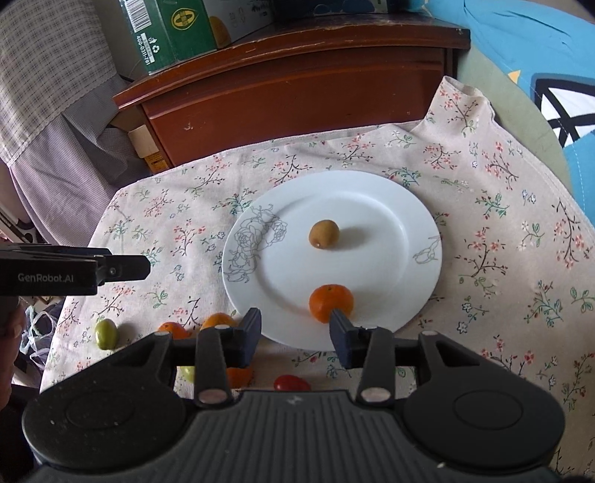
Can you estimate how wide the brown fruit at x=323, y=235 actually is? Roughly is fine.
3 centimetres
Tell me how far into the scene the white plate sits, measured from the camera. Roughly is fine.
24 centimetres
Need depth of the brown fruit at x=323, y=235 from the camera. Roughly is fine.
25 centimetres
In three-dimensional space, how far apart are the red tomato at x=283, y=383 and the brown fruit at x=323, y=235? Roughly is fine.
13 centimetres
